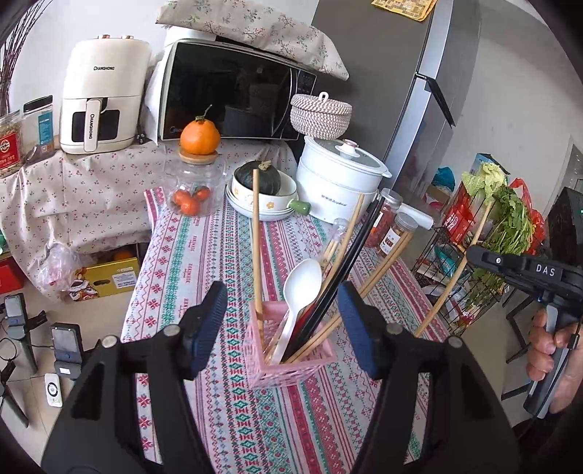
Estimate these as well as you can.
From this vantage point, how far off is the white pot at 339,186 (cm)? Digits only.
50
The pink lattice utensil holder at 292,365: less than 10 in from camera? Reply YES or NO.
YES
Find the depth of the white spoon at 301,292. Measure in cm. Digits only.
21
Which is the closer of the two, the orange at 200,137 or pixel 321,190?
orange at 200,137
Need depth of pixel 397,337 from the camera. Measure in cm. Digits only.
7
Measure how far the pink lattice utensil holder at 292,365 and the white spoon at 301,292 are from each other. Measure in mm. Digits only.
73
